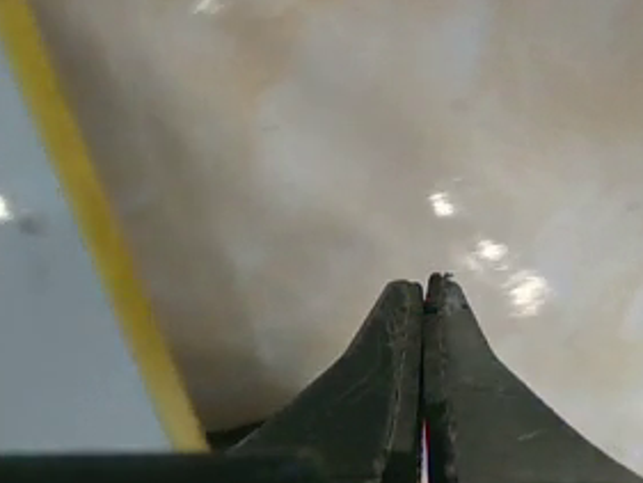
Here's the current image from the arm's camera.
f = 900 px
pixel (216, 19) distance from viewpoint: 6.4 in.
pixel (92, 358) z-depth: 6.0 in.
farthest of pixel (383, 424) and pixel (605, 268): Pixel (605, 268).
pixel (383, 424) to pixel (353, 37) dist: 3.6 in.
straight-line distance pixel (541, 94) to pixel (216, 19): 2.5 in.
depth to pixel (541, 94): 6.7 in.
